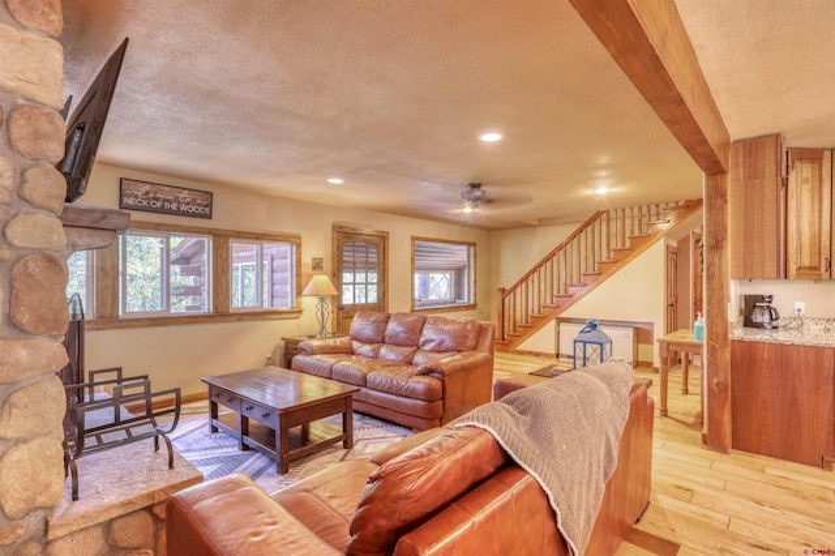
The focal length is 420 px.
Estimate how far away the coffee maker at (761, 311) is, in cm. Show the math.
Edge pixels: (743, 316), (779, 316)
Actual span ≈ 30.6 cm
Apparent span = 779 - 743 = 36 px
Depth = focal length * actual span / apparent span = 420 * 30.6 / 36 = 357.0 cm
